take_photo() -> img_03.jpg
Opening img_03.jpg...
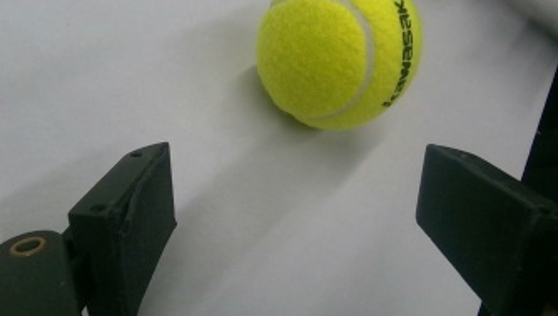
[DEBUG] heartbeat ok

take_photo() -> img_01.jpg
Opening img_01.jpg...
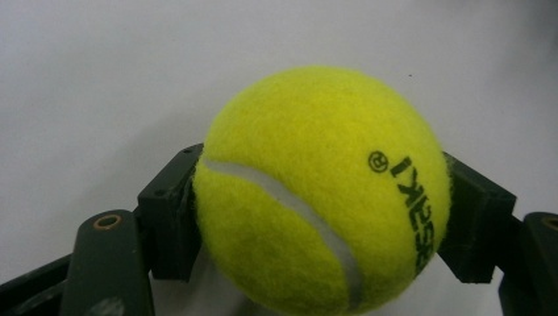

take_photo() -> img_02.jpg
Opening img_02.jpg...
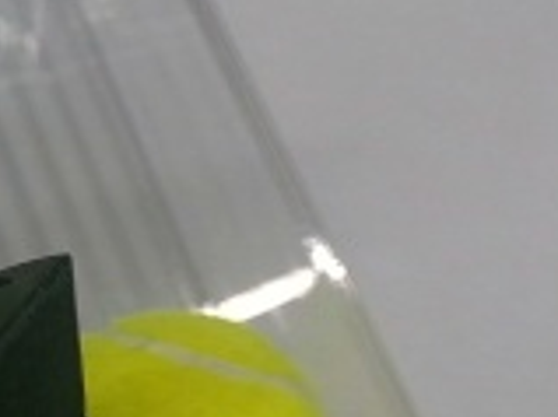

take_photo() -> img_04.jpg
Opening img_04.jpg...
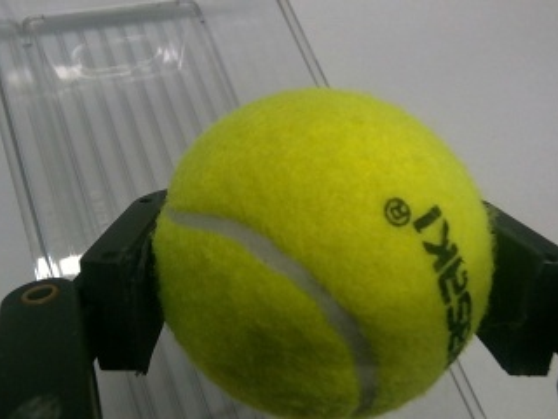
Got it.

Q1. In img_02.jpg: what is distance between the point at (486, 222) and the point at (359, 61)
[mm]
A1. 69 mm

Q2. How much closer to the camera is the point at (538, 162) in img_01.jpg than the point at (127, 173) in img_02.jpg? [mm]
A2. 69 mm

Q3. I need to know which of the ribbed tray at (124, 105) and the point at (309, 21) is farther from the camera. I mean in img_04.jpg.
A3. the point at (309, 21)

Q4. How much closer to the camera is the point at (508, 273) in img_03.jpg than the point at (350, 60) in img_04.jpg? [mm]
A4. 170 mm

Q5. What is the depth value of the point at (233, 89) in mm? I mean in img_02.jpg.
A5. 248 mm

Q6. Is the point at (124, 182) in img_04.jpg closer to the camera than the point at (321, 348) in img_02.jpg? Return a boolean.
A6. true

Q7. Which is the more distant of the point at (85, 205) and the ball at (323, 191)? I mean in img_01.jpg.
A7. the point at (85, 205)

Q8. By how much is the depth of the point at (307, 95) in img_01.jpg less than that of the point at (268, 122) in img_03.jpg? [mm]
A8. 116 mm

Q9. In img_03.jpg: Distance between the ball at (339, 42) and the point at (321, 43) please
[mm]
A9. 6 mm

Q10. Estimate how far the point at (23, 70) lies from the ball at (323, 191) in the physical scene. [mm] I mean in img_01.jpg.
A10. 126 mm

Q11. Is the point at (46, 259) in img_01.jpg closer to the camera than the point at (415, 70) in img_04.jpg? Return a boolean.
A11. true

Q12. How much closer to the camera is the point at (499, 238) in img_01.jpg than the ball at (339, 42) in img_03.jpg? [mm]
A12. 53 mm

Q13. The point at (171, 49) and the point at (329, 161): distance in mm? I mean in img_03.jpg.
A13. 89 mm

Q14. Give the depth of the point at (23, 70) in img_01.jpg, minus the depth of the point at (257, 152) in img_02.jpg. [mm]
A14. -133 mm

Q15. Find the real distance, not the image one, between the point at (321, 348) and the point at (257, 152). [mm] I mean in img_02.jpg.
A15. 65 mm

